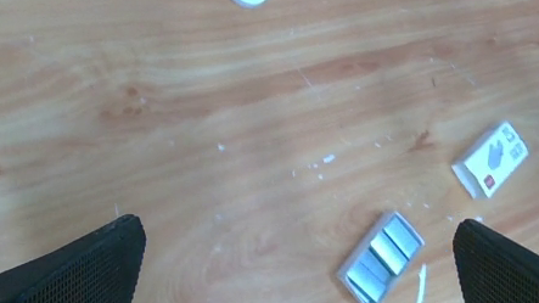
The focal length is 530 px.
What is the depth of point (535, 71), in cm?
42.7
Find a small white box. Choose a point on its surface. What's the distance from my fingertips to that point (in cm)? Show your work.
Where the fingertips would meet: at (296, 225), depth ≈ 14.9 cm
Small white box: at (499, 153), depth ≈ 37.3 cm
Forward = object depth − fingertip depth = 37.3 − 14.9 = 22.4 cm
Right of the fingertips ≈ 14.3 cm
Down from the fingertips ≈ -2.3 cm
Straight-line distance = √(forward² + right² + down²) = √(22.4² + 14.3² + (-2.3)²) = 26.7 cm
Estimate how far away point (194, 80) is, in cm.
30.6
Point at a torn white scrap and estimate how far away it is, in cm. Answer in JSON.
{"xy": [420, 299], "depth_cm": 34.7}
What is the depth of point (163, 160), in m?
0.292
